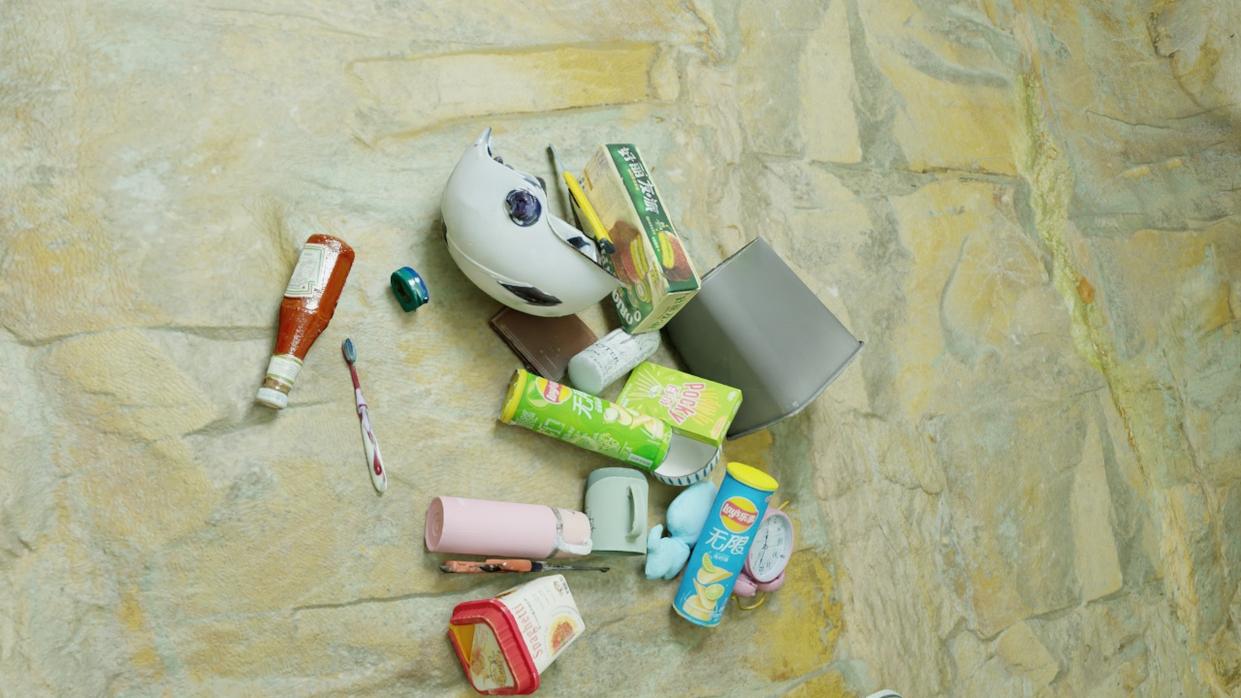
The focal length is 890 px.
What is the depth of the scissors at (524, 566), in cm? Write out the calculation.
Edge pixels: (440, 568), (608, 567)
True size across the line of sight ≈ 20.4 cm
Apparent size = √((608 - 440)² + (568 - 567)²) = 168 px
Depth = focal length × true size / apparent size = 890 × 20.4 / 168 = 108.1 cm
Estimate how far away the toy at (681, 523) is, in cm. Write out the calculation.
Edge pixels: (700, 482), (651, 579)
True size across the line of sight ≈ 14.9 cm
Apparent size = √((700 - 651)² + (579 - 482)²) = 109 px
Depth = focal length × true size / apparent size = 890 × 14.9 / 109 = 121.7 cm
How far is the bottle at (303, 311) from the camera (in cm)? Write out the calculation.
Edge pixels: (333, 236), (268, 407)
True size across the line of sight ≈ 20.9 cm
Apparent size = √((333 - 268)² + (407 - 236)²) = 183 px
Depth = focal length × true size / apparent size = 890 × 20.9 / 183 = 101.6 cm
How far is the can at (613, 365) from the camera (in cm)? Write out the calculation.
Edge pixels: (576, 389), (657, 330)
True size across the line of sight ≈ 13.4 cm
Apparent size = √((657 - 576)² + (389 - 330)²) = 100 px
Depth = focal length × true size / apparent size = 890 × 13.4 / 100 = 119.3 cm
